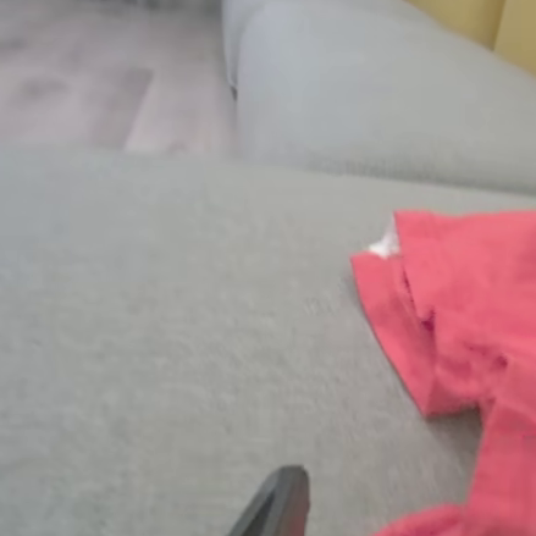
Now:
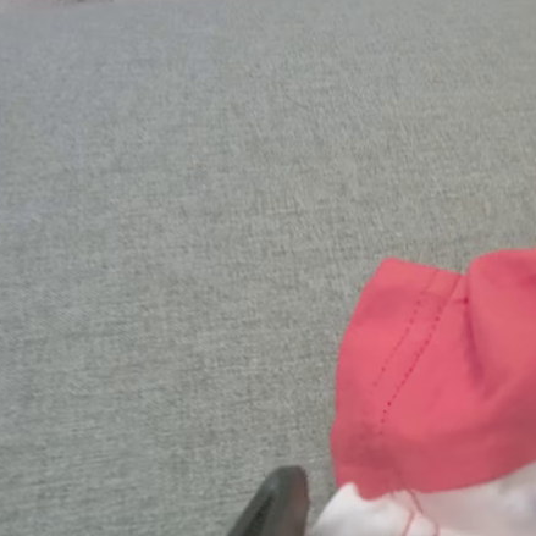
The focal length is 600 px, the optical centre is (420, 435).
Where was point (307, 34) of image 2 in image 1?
[248, 172]
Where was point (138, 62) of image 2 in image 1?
[141, 169]
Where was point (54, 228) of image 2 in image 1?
[80, 221]
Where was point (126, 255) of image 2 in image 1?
[121, 236]
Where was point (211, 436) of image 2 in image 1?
[156, 303]
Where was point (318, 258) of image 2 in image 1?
[232, 250]
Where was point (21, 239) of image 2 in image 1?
[59, 223]
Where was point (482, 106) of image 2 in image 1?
[345, 210]
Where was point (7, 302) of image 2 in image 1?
[48, 244]
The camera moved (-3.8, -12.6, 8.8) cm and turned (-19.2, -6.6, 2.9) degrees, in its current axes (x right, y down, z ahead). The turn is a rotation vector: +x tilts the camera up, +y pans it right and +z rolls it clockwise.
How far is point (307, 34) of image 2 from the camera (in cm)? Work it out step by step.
Match in image 1: (248, 172)
Lens distortion: too large to triangulate
Depth by eye ≈ 23.0 cm
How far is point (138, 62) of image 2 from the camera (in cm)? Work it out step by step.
Match in image 1: (141, 169)
Lens distortion: too large to triangulate
Depth by eye ≈ 21.2 cm
